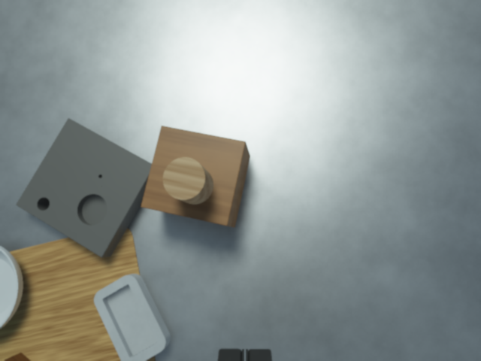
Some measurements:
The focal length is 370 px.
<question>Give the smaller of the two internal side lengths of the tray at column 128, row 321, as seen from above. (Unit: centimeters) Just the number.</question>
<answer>3.1</answer>
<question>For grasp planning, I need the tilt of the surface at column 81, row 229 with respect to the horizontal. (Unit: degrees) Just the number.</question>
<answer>0</answer>
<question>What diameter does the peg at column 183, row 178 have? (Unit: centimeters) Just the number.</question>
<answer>3.5</answer>
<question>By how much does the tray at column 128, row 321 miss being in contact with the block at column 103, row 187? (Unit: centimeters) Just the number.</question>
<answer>2.7</answer>
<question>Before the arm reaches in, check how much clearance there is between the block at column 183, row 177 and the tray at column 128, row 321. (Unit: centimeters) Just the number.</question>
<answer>7.0</answer>
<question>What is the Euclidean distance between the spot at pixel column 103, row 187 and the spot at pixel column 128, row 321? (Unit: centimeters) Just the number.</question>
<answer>14.0</answer>
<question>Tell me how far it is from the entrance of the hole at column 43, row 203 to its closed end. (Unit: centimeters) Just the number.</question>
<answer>1.8</answer>
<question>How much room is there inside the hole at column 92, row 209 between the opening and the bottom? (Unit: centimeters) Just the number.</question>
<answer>1.0</answer>
